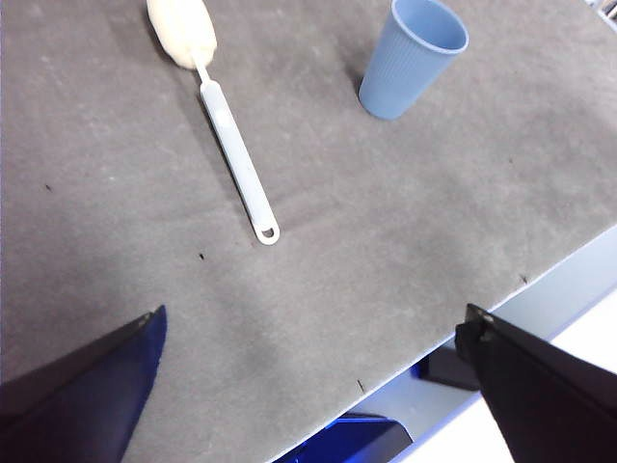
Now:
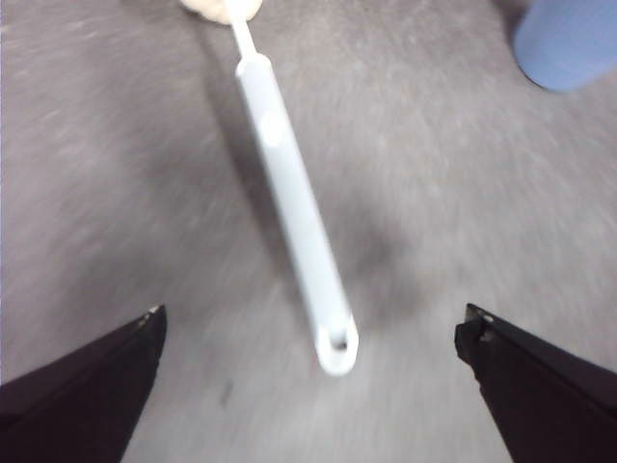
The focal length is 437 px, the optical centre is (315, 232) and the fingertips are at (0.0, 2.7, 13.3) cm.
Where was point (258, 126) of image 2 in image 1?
[214, 116]
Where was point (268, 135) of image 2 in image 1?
[220, 120]
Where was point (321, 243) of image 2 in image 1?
[255, 178]
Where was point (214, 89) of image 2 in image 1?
[183, 101]
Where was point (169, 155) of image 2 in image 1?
[157, 133]
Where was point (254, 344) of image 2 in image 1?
[217, 232]
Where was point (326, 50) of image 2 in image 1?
[250, 87]
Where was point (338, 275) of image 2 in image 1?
[265, 198]
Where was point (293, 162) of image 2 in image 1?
[236, 136]
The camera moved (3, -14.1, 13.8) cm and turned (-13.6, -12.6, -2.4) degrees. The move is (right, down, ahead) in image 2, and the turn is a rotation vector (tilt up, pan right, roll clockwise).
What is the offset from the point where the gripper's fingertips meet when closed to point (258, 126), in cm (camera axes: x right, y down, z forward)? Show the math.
Match in image 1: (214, 116)
Lens distortion: small
Without the rotation = (214, 116) rotated by (13.6, 12.6, 2.4) degrees = (315, -3)
Shift in y = -3 - 126 = -129 px
Pixels from centre = -3 - 232 = -235 px
Depth = (focal length * move down - pixels from centre * move ahead) / shift = (437 * (-14.1) - (-235) * 13.8) / (-129) = (-6161.7 - (-3243)) / (-129) = -2918.7 / (-129) = 22.6 cm
Right of the camera = (x - centre x) * depth / focal length = (258 - 315) * 22.6 / 437 = -2.9 cm
Down from the camera = (y - centre y) * depth / focal length = (126 - 232) * 22.6 / 437 = -5.5 cm
Offset = (right, down, depth) - fingertips = (-2.9, -5.5, 22.6) - (0.0, 2.7, 13.3) = (-2.9, -8.2, 9.3) cm
Between the fingers? no
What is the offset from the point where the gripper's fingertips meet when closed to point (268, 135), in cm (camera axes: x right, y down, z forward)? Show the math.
Match in image 1: (220, 120)
Lens distortion: small
Without the rotation = (220, 120) rotated by (13.6, 12.6, 2.4) degrees = (321, 2)
Shift in y = 2 - 135 = -133 px
Pixels from centre = 2 - 232 = -230 px
Depth = (focal length * move down - pixels from centre * move ahead) / shift = (437 * (-14.1) - (-230) * 13.8) / (-133) = (-6161.7 - (-3174)) / (-133) = -2987.7 / (-133) = 22.5 cm
Right of the camera = (x - centre x) * depth / focal length = (268 - 315) * 22.5 / 437 = -2.4 cm
Down from the camera = (y - centre y) * depth / focal length = (135 - 232) * 22.5 / 437 = -5.0 cm
Offset = (right, down, depth) - fingertips = (-2.4, -5.0, 22.5) - (0.0, 2.7, 13.3) = (-2.4, -7.7, 9.2) cm
Between the fingers? no
